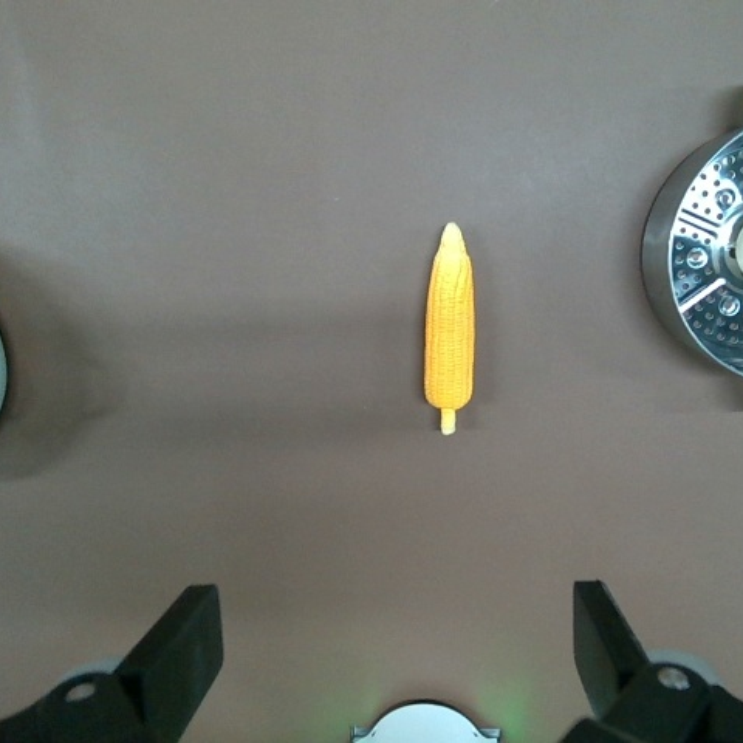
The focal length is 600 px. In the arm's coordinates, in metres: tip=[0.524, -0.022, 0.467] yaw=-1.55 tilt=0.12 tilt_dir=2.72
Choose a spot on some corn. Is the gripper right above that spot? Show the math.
Corn: at (451, 318)
Going straight down, the gripper lands at: (445, 339)
Error right in the image ≈ 0.005 m
Error up in the image ≈ 0.021 m
Image right, in the arm's axes = (cos(yaw), sin(yaw)) = (cos(-1.55), sin(-1.55)) = (0.021, -1.000)
Image up, in the arm's axes = (-sin(yaw), cos(yaw)) = (1.000, 0.021)
Move = error right × image right + error up × image up = 0.005 × (0.021, -1.000) + 0.021 × (1.000, 0.021) = (0.021, -0.005) m
New position = tip + move = (0.524, -0.022) + (0.021, -0.005) = (0.545, -0.027) m
Distance to move = √(0.021² + (-0.005)²) = 0.022 m
Lined up (within 0.02 m)? 0.022 ≥ 0.02, so no
